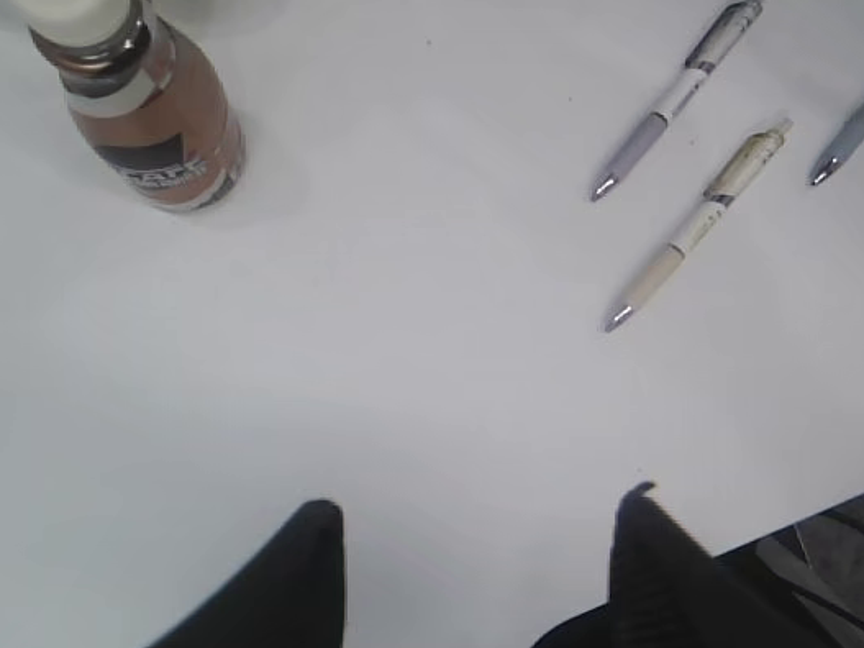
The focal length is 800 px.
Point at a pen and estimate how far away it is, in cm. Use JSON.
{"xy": [761, 148], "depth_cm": 41.8}
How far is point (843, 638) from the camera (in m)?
0.607
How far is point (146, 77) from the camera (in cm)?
27.7
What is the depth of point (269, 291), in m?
0.393
